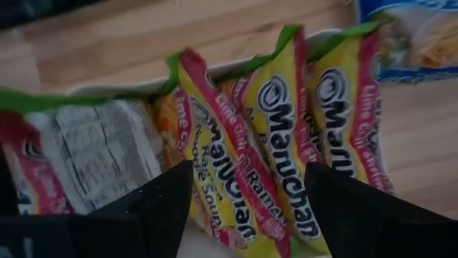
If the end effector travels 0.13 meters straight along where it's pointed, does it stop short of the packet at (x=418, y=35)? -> no
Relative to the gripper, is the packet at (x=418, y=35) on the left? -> no
